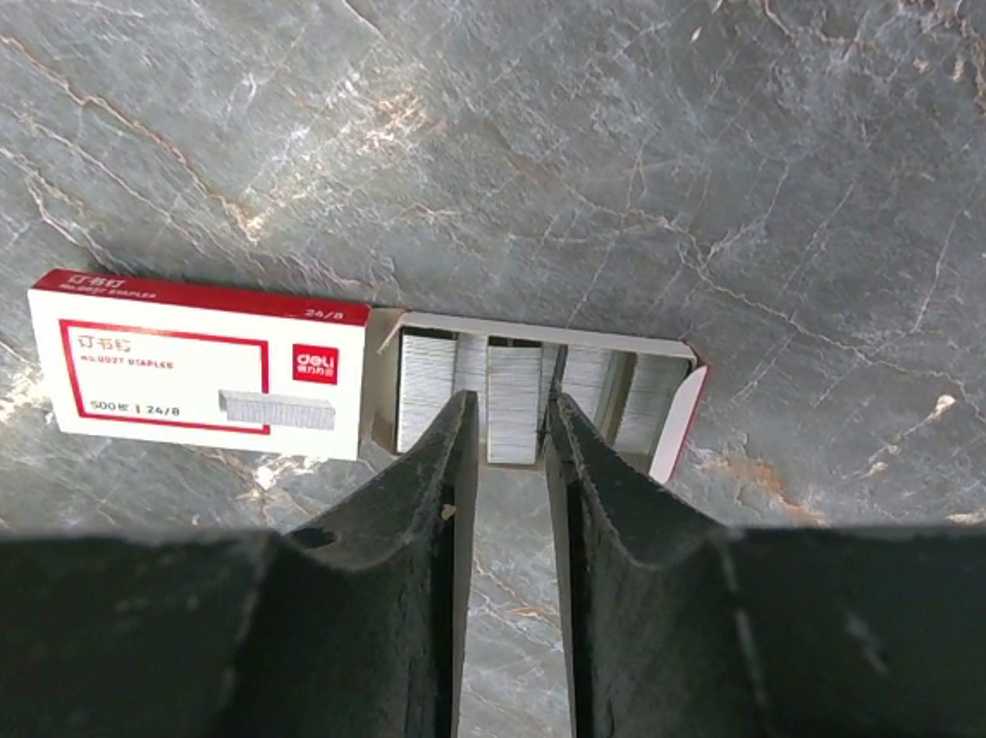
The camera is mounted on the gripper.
whats the distance to the slid-open box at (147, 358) from the gripper fingers
Roughly is fine.
0.08 m.

